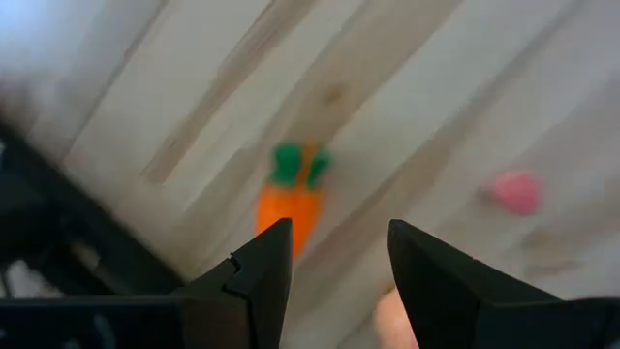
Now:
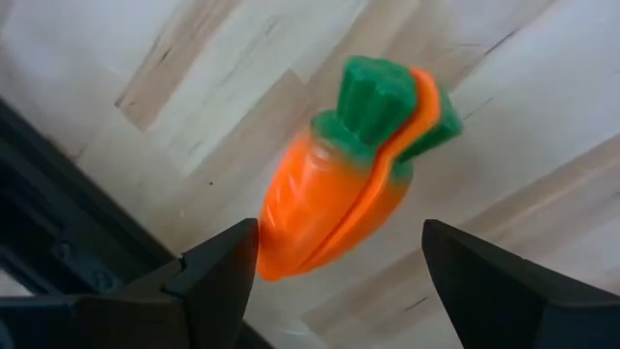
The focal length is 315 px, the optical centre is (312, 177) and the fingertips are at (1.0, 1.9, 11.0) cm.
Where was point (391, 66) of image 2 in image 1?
[295, 147]
